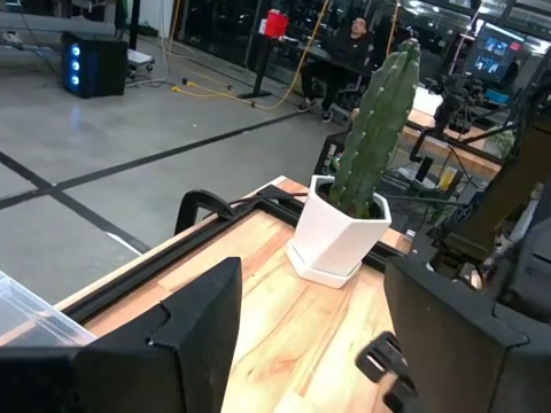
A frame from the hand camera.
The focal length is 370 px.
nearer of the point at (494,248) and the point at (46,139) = the point at (494,248)
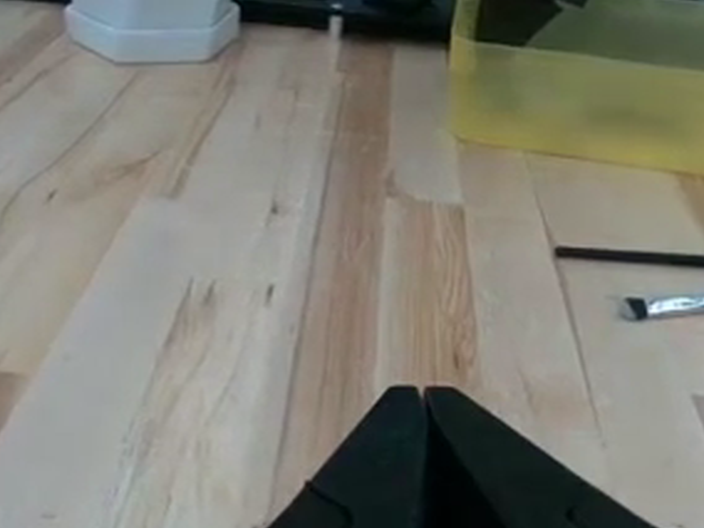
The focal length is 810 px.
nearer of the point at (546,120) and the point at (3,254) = the point at (3,254)
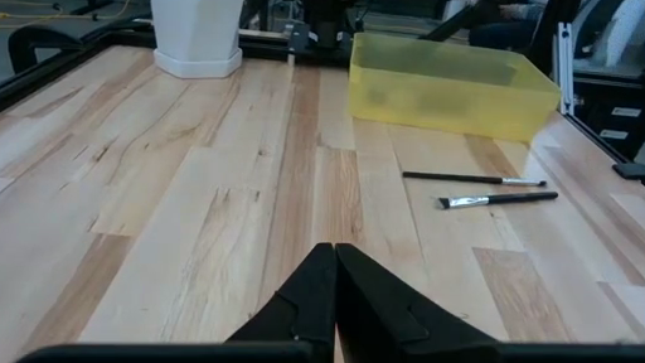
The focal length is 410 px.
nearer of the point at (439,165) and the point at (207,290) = the point at (207,290)
